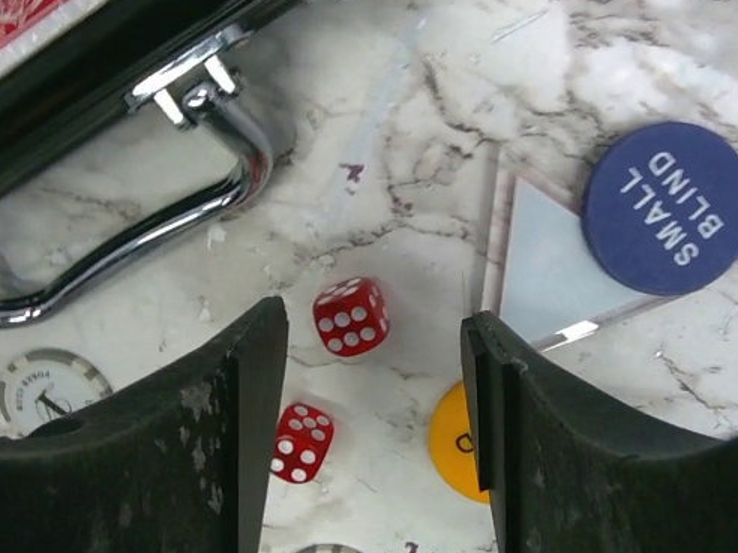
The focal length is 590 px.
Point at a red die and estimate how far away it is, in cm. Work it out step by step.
Location: (353, 322)
Endpoints: (338, 283), (363, 351)
Size in pixels = √((363 − 338)² + (351 − 283)²) = 72 px
Physical size ≈ 2.1 cm
Depth = focal length × physical size / size in pixels = 590 × 2.1 / 72 = 17.2 cm
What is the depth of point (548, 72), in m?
0.159
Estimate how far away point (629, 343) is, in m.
0.180
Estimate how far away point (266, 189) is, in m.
0.174
